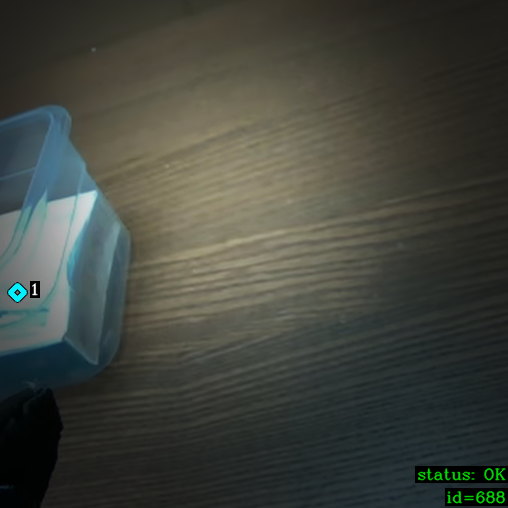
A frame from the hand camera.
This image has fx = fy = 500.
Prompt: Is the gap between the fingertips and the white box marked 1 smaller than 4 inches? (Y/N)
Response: N

